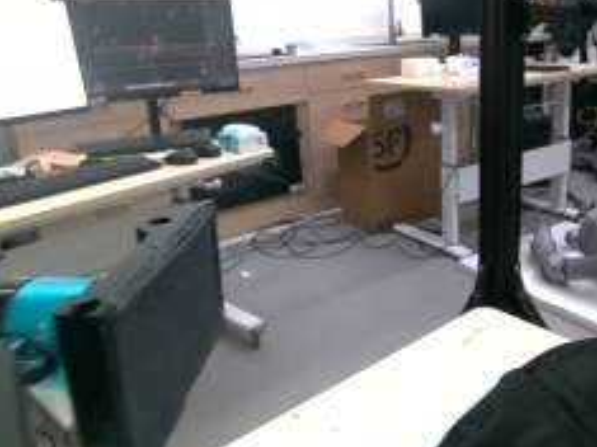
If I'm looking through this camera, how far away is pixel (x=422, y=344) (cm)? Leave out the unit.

62.6

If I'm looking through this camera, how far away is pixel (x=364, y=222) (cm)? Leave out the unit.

267.1

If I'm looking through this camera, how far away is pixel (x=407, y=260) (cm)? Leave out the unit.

230.6

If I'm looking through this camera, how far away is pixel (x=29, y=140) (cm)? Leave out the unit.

220.7

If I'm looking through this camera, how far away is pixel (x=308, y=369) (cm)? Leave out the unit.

165.6

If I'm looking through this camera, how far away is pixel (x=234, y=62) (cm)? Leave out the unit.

182.5

